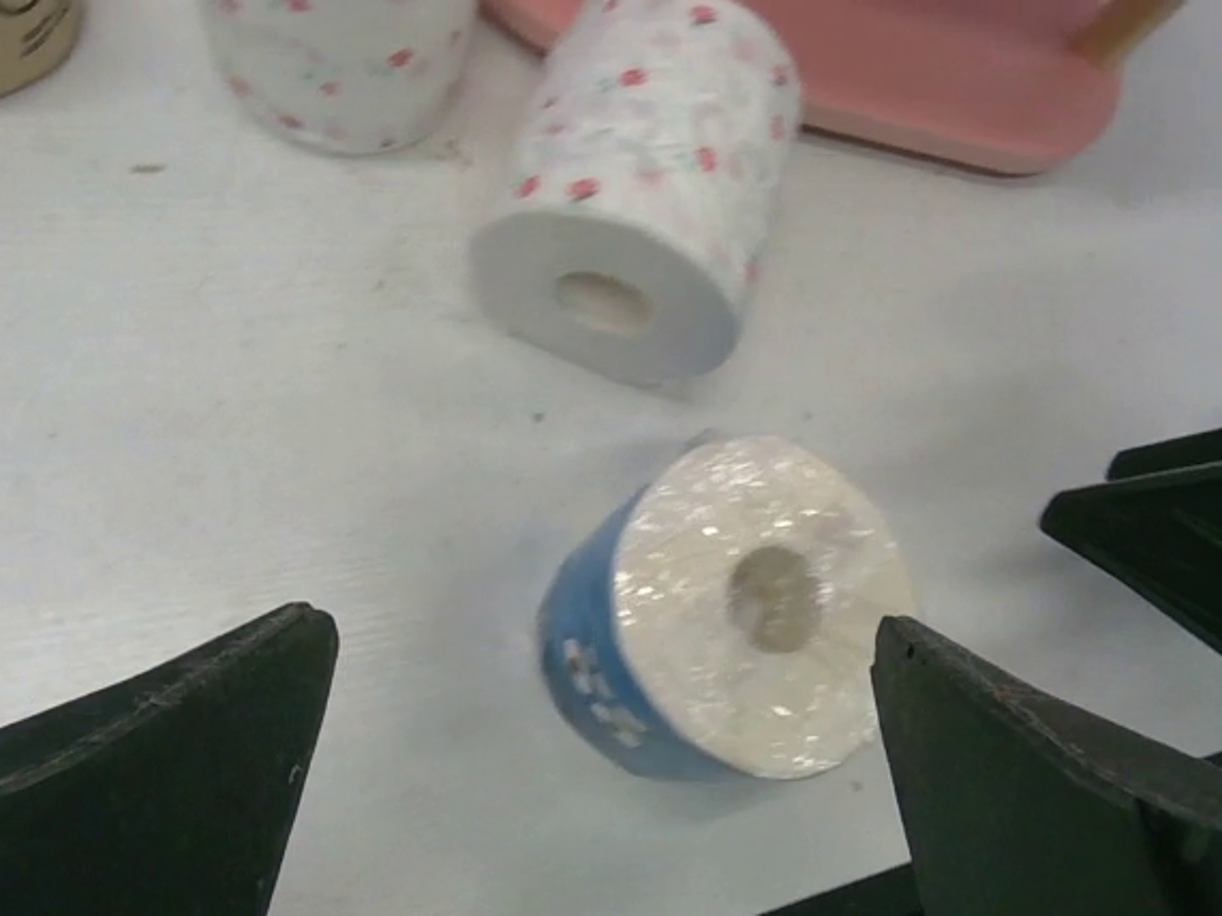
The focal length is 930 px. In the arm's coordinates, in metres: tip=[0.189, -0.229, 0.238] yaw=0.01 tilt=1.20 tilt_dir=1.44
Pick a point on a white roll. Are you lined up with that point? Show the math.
White roll: at (343, 69)
Going straight down, the gripper lands at: (419, 728)
Gap right in the image ≈ -0.054 m
Gap up in the image ≈ 0.239 m
Image right, in the arm's axes = (cos(yaw), sin(yaw)) = (cos(0.01), sin(0.01)) = (1.000, 0.010)
Image up, in the arm's axes = (-sin(yaw), cos(yaw)) = (-0.010, 1.000)
Move = gap right · image right + gap up · image up = -0.054 · (1.000, 0.010) + 0.239 · (-0.010, 1.000) = (-0.056, 0.238) m
Target = tip + move = (0.189, -0.229) + (-0.056, 0.238) = (0.133, 0.009) m
Length of the move = √((-0.056)² + 0.238²) = 0.244 m
Lined up (within 0.02 m)? 0.244 ≥ 0.02, so no
